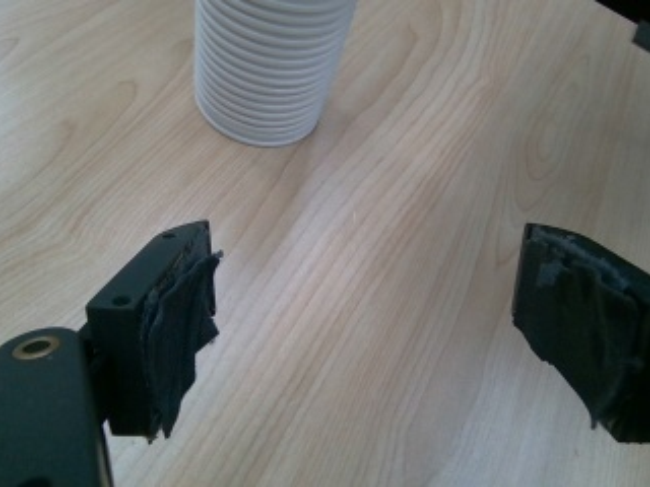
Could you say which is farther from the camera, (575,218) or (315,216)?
(575,218)

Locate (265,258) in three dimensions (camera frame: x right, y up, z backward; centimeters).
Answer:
(-2.8, -0.7, -20.7)

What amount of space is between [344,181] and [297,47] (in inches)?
3.00

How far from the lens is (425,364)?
0.20 m

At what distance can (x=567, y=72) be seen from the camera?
35.0cm

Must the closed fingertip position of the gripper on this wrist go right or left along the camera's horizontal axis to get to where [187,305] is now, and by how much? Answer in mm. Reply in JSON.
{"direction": "left", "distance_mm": 36}

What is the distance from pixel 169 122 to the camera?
233 mm

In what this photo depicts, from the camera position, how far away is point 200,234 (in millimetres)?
96

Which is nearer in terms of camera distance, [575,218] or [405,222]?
[405,222]

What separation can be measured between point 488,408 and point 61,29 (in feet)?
0.98

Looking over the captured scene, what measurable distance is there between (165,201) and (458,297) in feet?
0.49

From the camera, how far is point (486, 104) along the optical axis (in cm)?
30.5

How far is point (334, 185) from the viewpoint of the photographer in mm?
238

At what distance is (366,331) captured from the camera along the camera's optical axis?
0.20 meters

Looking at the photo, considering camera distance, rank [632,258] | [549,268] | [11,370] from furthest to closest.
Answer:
[632,258] > [549,268] > [11,370]

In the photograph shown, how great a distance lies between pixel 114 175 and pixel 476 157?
0.21 m

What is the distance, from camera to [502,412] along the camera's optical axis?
0.651 feet

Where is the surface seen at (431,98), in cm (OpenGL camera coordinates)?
(7.1, 9.7, -29.4)

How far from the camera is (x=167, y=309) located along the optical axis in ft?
0.25

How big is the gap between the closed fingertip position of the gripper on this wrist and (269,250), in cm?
10.4

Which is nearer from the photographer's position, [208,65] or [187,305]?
[187,305]

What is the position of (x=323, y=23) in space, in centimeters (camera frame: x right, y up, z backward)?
(-0.1, 9.2, -18.3)

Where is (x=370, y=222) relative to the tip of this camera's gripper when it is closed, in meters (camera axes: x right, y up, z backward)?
(0.015, 0.013, -0.121)

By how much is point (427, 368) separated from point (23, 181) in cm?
20.2

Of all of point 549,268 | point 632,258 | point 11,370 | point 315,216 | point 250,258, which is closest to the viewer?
point 11,370

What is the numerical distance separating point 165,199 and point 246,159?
1.89 inches

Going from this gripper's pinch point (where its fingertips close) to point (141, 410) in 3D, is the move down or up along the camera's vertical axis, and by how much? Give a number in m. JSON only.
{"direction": "down", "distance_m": 0.026}
